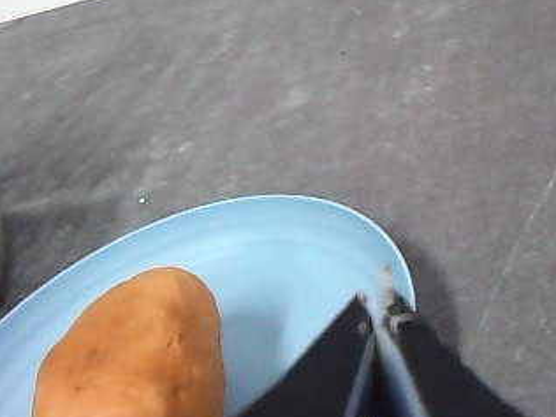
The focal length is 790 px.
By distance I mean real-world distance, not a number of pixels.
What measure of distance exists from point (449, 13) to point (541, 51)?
0.101 m

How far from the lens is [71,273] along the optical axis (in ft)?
1.249

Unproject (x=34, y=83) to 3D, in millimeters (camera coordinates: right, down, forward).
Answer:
(-203, -106, 696)

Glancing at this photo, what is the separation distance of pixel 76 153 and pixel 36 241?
3.76 inches

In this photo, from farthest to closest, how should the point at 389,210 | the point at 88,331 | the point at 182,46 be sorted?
1. the point at 182,46
2. the point at 389,210
3. the point at 88,331

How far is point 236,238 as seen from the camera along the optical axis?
374 millimetres

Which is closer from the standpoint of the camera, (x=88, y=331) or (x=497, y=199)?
(x=88, y=331)

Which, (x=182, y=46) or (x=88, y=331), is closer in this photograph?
(x=88, y=331)

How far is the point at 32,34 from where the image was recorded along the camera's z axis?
823 mm

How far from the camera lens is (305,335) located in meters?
0.319

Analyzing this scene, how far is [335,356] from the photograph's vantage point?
10.5 centimetres

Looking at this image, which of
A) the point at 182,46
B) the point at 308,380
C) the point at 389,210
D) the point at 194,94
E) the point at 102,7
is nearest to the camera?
the point at 308,380

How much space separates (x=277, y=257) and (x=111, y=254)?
0.265 feet

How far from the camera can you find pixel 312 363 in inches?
4.06

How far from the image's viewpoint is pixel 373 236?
0.321 metres

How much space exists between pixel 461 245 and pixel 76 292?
17.6 cm

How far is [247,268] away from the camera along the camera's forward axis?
36.3 cm

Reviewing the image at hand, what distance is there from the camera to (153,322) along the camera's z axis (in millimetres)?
275

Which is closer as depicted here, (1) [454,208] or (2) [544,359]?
(2) [544,359]

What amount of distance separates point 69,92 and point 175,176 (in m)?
0.218

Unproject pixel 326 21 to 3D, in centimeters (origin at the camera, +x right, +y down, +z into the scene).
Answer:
(3.5, -13.8, 57.8)

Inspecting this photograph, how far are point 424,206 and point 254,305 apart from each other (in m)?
0.088

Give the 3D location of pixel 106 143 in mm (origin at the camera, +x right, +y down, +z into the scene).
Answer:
(-113, -44, 546)
